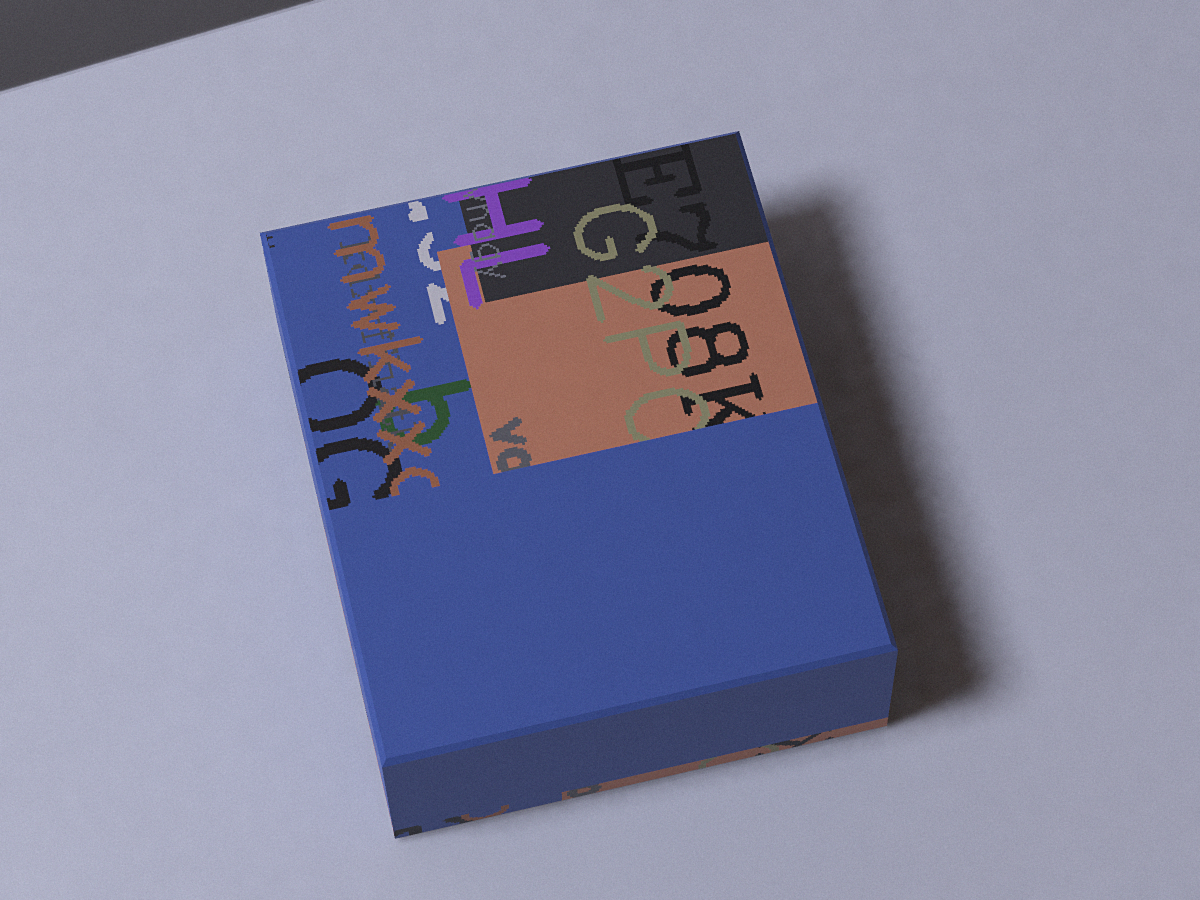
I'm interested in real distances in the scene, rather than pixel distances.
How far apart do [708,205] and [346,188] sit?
0.213 ft

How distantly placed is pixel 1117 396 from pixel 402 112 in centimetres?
11.9

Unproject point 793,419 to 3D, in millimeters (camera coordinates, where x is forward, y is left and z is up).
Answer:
(493, -27, 4)

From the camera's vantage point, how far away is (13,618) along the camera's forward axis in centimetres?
51.2

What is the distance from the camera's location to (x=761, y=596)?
1.577 feet

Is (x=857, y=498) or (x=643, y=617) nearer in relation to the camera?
(x=643, y=617)

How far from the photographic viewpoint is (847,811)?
0.496 meters

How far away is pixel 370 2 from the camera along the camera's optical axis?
1.837 feet

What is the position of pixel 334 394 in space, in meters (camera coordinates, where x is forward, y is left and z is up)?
(0.496, 0.037, 0.008)

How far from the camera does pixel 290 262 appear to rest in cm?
50.6

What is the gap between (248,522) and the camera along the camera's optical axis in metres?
0.518

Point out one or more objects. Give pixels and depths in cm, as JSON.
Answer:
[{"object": "box", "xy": [576, 484], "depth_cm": 48.9}]

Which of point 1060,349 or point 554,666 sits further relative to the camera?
point 1060,349

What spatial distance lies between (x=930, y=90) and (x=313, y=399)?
117 millimetres

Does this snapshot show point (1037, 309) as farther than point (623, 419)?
Yes

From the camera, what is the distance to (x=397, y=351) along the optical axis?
49.9cm

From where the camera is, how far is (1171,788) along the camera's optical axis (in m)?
0.497

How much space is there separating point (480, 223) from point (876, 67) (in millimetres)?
80
